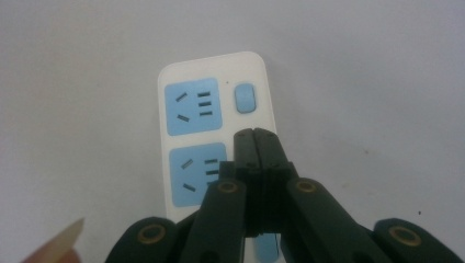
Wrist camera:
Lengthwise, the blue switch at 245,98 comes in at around 2 centimetres.
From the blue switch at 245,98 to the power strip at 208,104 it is 2 centimetres.
